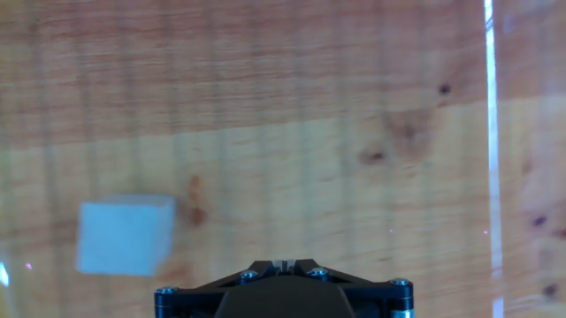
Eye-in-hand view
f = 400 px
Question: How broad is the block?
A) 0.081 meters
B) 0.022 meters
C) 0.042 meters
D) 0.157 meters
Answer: A

